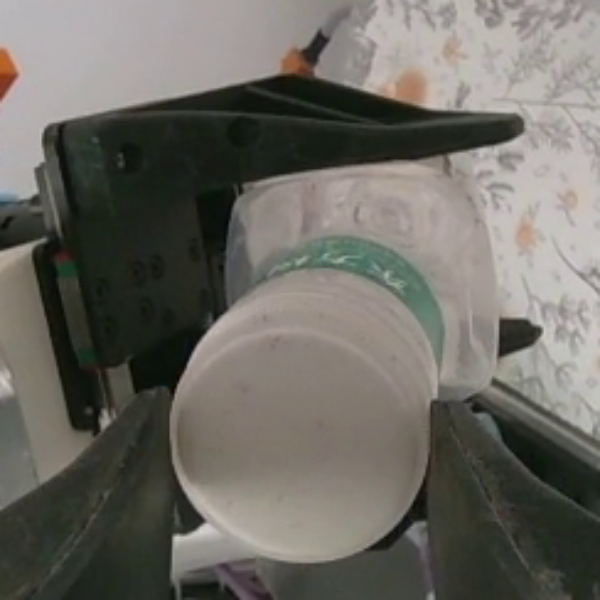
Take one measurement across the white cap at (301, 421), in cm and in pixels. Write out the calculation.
Real span: about 4.6 cm
Opposite edges: (283, 558), (322, 270)
Span in the image = sqrt((322 - 283)^2 + (558 - 270)^2) = 291 px
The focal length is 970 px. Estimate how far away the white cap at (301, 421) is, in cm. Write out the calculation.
Distance = focal length * real span / span in the image = 970 * 4.6 / 291 = 15.3 cm
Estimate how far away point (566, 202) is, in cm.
51.7
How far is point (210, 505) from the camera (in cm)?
14.8
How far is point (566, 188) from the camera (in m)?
0.517
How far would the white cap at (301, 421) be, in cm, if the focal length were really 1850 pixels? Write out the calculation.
Distance = focal length * real span / span in the image = 1850 * 4.6 / 291 = 29.2 cm
